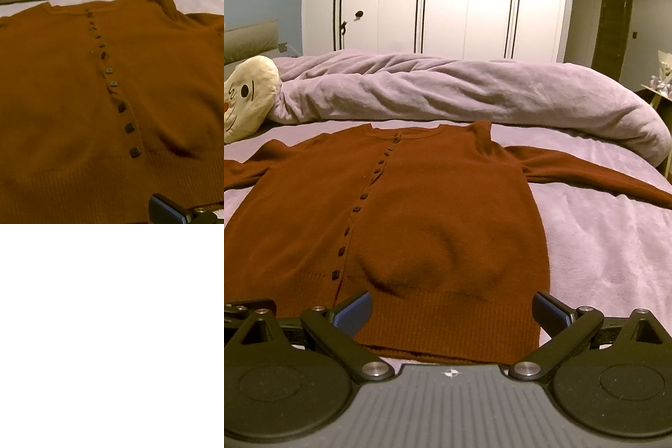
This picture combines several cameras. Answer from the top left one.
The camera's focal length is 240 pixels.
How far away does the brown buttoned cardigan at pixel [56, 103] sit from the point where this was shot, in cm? around 29.3 cm
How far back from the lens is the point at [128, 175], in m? around 0.232 m
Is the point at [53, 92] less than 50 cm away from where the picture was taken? yep
